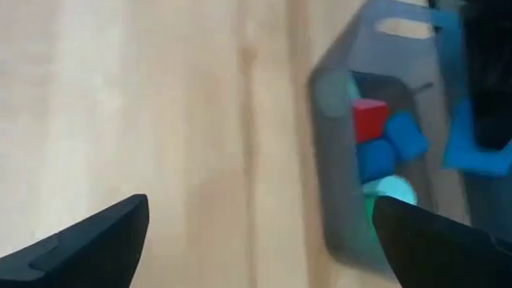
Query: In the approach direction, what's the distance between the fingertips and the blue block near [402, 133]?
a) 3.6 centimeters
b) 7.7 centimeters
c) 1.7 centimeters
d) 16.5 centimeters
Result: d
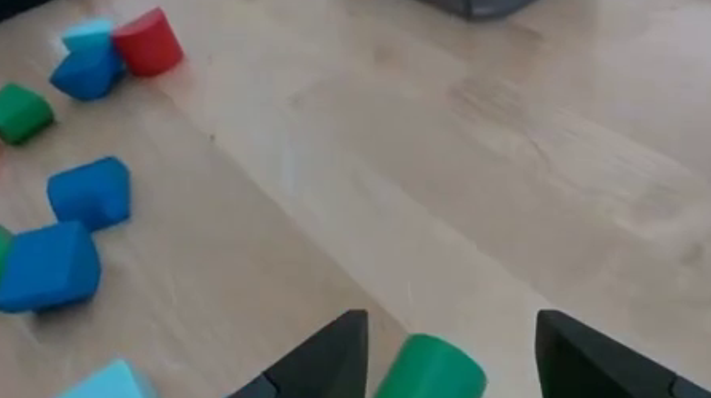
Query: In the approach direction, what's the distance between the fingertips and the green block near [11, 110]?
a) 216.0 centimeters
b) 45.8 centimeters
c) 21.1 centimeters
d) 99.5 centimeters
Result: c
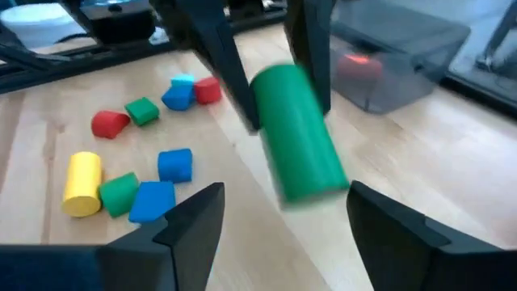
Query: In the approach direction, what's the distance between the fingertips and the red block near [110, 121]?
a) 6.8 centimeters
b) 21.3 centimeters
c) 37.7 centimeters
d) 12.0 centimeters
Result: b
